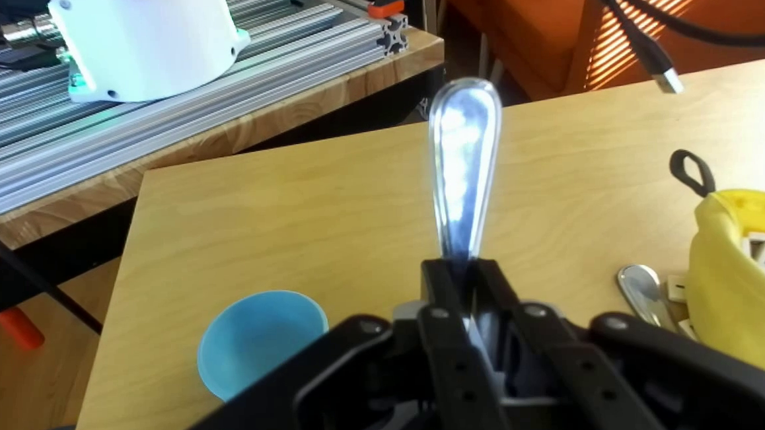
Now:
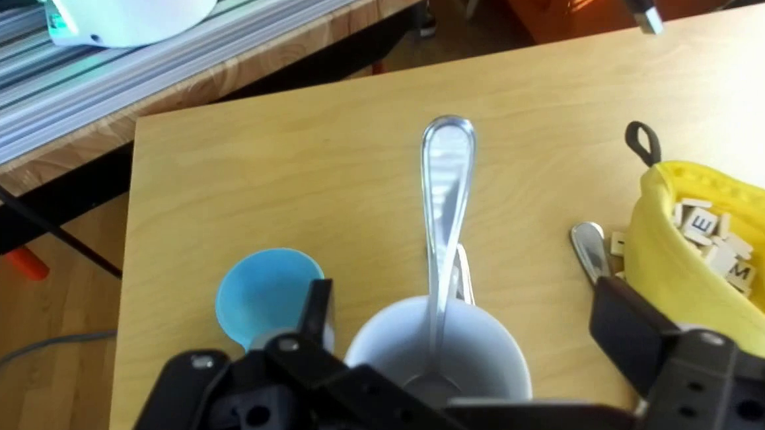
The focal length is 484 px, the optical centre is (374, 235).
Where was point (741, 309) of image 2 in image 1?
out of view
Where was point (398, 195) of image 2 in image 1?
[415, 239]
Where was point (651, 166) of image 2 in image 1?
[705, 196]
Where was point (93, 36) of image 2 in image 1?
[110, 92]
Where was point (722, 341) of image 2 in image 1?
on the gripper
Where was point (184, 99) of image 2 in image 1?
[195, 153]
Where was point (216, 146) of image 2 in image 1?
[222, 195]
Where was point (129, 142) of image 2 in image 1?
[135, 195]
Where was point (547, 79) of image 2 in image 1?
[572, 127]
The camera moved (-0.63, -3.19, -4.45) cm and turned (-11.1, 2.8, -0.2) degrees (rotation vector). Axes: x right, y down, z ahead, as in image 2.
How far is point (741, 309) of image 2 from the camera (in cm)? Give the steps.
In image 1: out of view, so can't triangulate
Depth: about 27.5 cm
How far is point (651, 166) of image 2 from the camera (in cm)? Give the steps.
In image 1: (705, 196)
Lens distortion: small
Without the rotation = (705, 196) rotated by (11.1, -2.8, 0.2) degrees = (682, 103)
Parallax in y = 103 - 166 = -63 px
Pixels from centre = 103 - 235 = -132 px
Depth = (focal length * move down - pixels from centre * move ahead) / parallax = (484 * (-3.19) - (-132) * (-4.45)) / (-63) = (-1543.96 - 587.4) / (-63) = -2131.36 / (-63) = 33.8 cm
